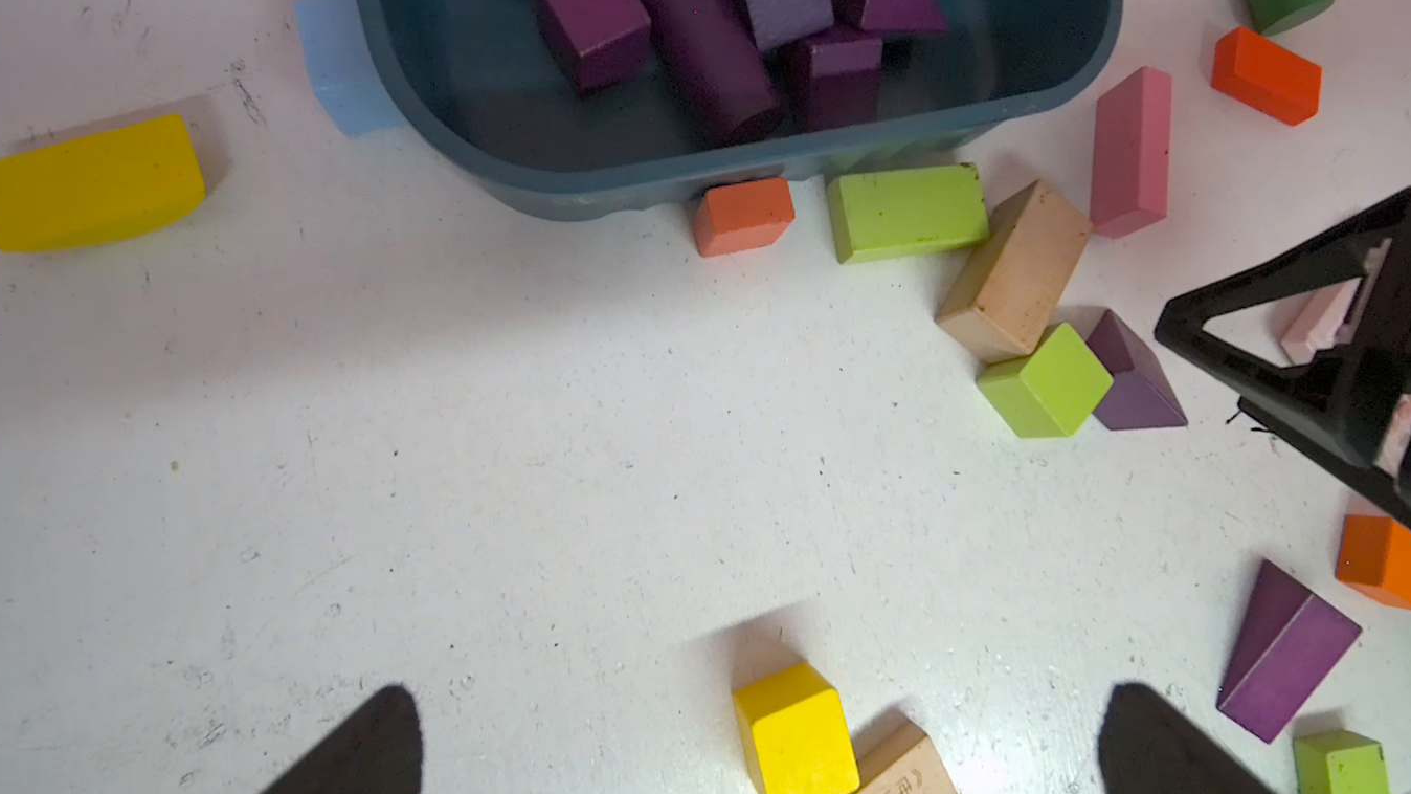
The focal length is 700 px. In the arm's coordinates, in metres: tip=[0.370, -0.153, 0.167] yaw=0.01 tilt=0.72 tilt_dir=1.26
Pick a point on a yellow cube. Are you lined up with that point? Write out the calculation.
Yellow cube: at (794, 746)
Going straight down, the gripper lands at: (641, 589)
Error right in the picture ≈ 0.045 m
Error up in the picture ≈ -0.041 m
Picture right, in the arm's axes = (cos(yaw), sin(yaw)) = (cos(0.01), sin(0.01)) = (1.000, 0.010)
Picture up, in the arm's axes = (-sin(yaw), cos(yaw)) = (-0.010, 1.000)
Move = error right · picture right + error up · picture up = 0.045 · (1.000, 0.010) + (-0.041) · (-0.010, 1.000) = (0.045, -0.041) m
Goal = tip + move = (0.370, -0.153) + (0.045, -0.041) = (0.415, -0.194) m
Distance to move = √(0.045² + (-0.041)²) = 0.061 m
Lined up (within 0.02 m)? 0.061 ≥ 0.02, so no
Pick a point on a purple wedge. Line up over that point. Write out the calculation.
Purple wedge: at (1286, 659)
Going straight down, the gripper lands at: (641, 589)
Error right in the picture ≈ 0.254 m
Error up in the picture ≈ -0.034 m
Picture right, in the arm's axes = (cos(yaw), sin(yaw)) = (cos(0.01), sin(0.01)) = (1.000, 0.010)
Picture up, in the arm's axes = (-sin(yaw), cos(yaw)) = (-0.010, 1.000)
Move = error right · picture right + error up · picture up = 0.254 · (1.000, 0.010) + (-0.034) · (-0.010, 1.000) = (0.254, -0.031) m
Goal = tip + move = (0.370, -0.153) + (0.254, -0.031) = (0.624, -0.184) m
Distance to move = √(0.254² + (-0.031)²) = 0.256 m
Lined up to begin with (within 0.02 m)? 0.256 ≥ 0.02, so no
